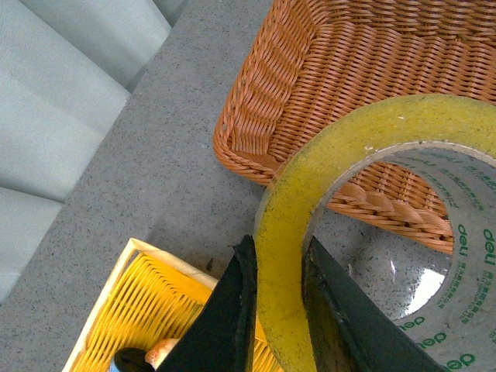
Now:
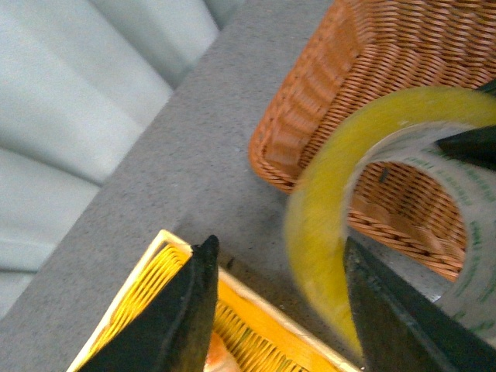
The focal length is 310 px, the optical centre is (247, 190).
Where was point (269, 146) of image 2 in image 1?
[234, 136]
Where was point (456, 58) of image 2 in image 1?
[410, 29]
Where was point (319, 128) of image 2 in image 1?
[284, 113]
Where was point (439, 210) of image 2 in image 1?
[413, 181]
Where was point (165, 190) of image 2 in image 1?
[133, 197]
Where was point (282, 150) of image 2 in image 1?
[249, 140]
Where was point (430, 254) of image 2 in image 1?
[410, 225]
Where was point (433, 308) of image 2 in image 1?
on the gripper
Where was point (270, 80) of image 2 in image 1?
[229, 71]
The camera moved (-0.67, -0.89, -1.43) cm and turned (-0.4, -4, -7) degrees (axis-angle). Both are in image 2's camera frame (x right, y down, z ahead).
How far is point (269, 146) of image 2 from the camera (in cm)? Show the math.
Match in image 1: (234, 136)
Lens distortion: small
Corrected for the turn = (234, 136) rotated by (0.4, 4, 7) degrees = (262, 134)
Disparity in y = 134 − 146 = -12 px
Pixels from centre = 134 − 190 = -56 px
Depth = (focal length × move down − pixels from centre × move ahead) / disparity = (310 × (-0.89) − (-56) × (-1.43)) / (-12) = (-275.9 − 80.08) / (-12) = -355.98 / (-12) = 29.7 cm
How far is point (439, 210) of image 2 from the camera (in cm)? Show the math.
Match in image 1: (413, 181)
Lens distortion: small
Corrected for the turn = (413, 181) rotated by (0.4, 4, 7) degrees = (442, 201)
Disparity in y = 201 − 210 = -9 px, too small to triangulate
Depth by eye ≈ 27.1 cm
